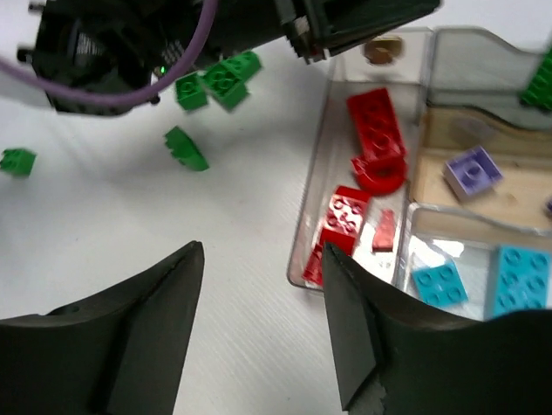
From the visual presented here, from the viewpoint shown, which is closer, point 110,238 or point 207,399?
point 207,399

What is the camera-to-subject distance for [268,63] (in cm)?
40.0

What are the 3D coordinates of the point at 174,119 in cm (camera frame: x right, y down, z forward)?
(-12.2, -10.6, 41.1)

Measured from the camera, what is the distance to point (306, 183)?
13.31 inches

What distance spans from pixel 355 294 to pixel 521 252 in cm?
22.3

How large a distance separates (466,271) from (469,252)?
16 mm

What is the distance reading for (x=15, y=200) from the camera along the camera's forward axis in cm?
44.2

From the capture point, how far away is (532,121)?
29.7 cm

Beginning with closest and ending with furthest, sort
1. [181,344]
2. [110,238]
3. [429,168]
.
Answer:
[181,344] → [429,168] → [110,238]

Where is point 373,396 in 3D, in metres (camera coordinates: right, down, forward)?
(0.022, 0.042, 0.075)

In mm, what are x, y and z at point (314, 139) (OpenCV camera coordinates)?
(39, -70, 351)

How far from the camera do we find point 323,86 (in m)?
0.369

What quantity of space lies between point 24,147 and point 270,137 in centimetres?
35.8

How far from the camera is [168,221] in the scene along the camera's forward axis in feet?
1.203

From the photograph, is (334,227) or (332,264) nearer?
(332,264)

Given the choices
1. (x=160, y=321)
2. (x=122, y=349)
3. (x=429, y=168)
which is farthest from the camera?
(x=429, y=168)

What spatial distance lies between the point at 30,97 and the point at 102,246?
174 millimetres

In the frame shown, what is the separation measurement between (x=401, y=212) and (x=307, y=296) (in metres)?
0.112

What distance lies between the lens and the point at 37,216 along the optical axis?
421 mm

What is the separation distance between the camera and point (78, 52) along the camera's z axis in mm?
238

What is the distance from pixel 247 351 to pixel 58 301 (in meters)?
0.227

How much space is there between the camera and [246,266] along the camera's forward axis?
32.6 cm

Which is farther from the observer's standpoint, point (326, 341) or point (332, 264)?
point (326, 341)
